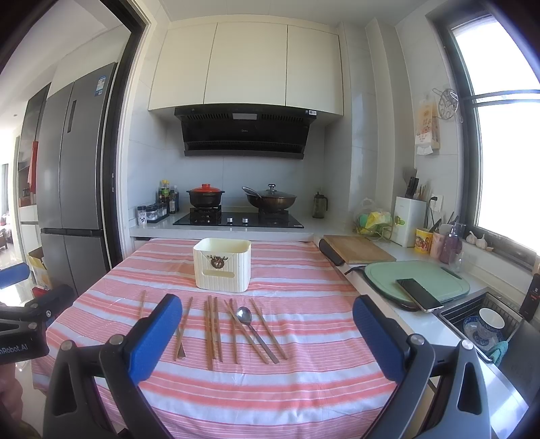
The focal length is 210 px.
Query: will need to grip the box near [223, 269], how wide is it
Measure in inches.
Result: around 6.5 in
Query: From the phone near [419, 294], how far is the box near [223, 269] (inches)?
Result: around 21.4 in
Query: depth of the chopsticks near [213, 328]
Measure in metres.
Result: around 0.422 m
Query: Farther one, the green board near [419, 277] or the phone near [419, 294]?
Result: the green board
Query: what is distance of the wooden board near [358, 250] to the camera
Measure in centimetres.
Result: around 76.2 cm
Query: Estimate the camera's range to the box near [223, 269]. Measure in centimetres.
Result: around 57.0 cm
